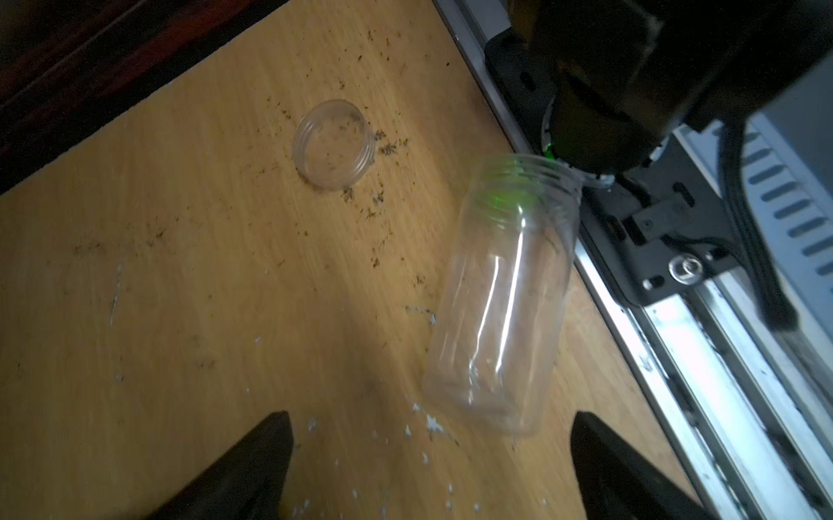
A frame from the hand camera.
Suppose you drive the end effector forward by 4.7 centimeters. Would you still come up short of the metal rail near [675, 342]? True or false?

true

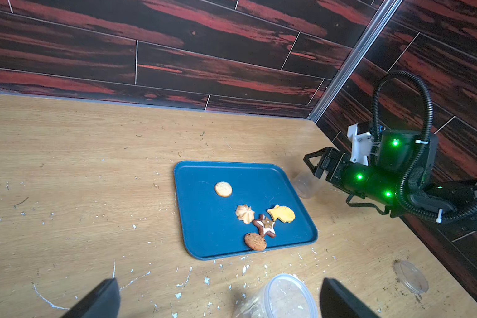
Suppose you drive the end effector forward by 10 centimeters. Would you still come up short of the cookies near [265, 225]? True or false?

true

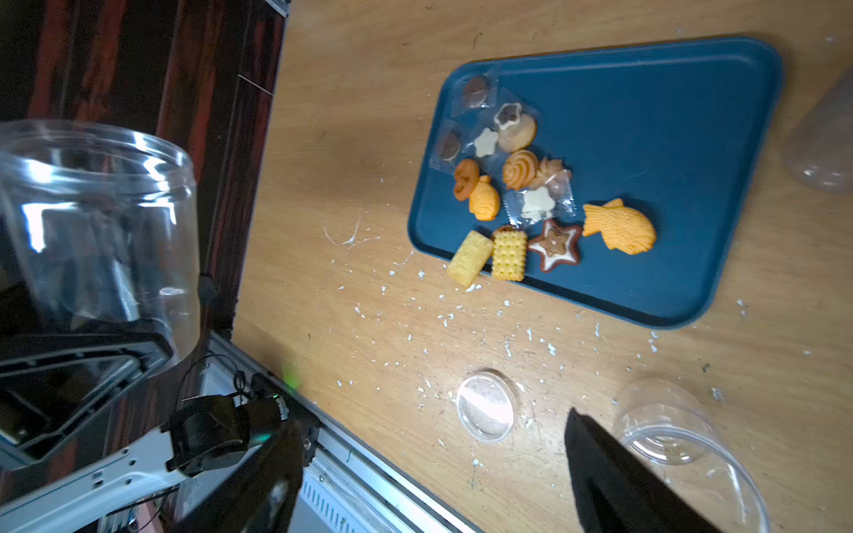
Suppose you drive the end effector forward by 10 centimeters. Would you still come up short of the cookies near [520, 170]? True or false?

true

